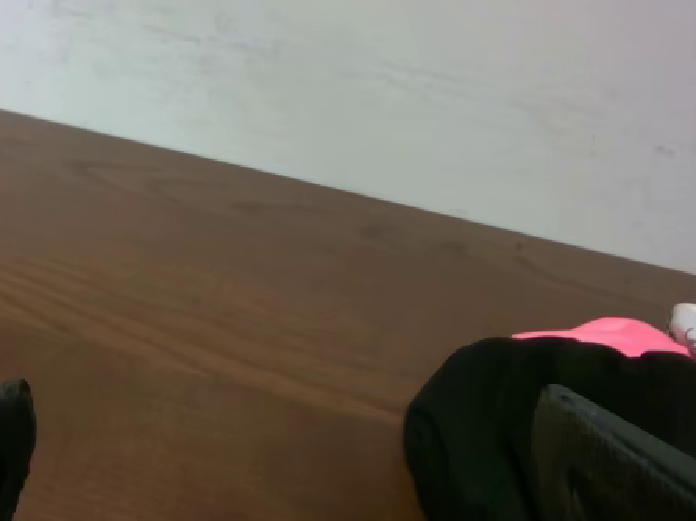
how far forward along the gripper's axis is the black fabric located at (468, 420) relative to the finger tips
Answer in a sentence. For the fingertips to be even with the black fabric located at (468, 420), the arm must advance 5.5 in.
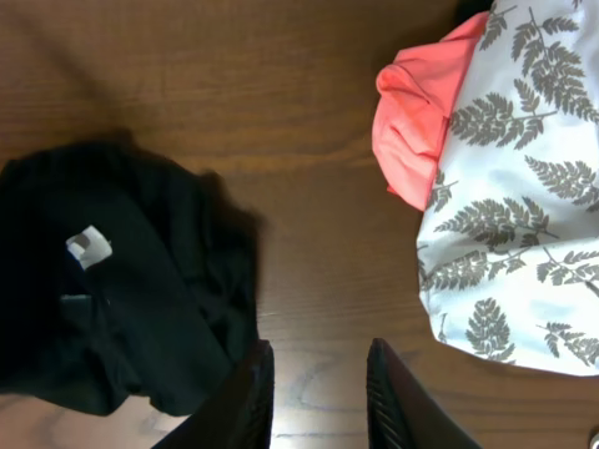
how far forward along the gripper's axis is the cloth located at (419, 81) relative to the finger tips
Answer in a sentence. For the fingertips to be even with the cloth located at (419, 81), the arm must advance 11.8 in.
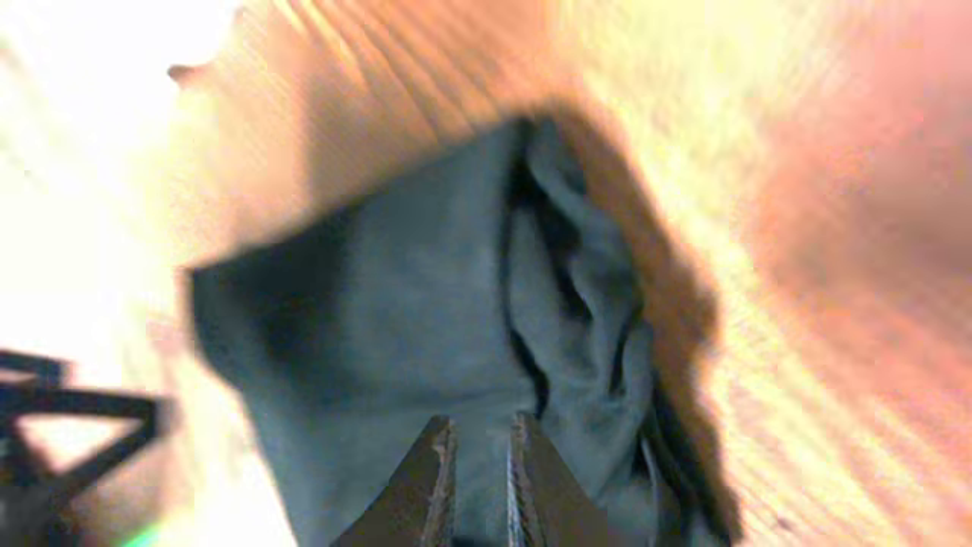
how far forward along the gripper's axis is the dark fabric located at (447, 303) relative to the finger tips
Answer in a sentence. For the fingertips to be even with the dark fabric located at (447, 303), the arm must advance 5.4 in.
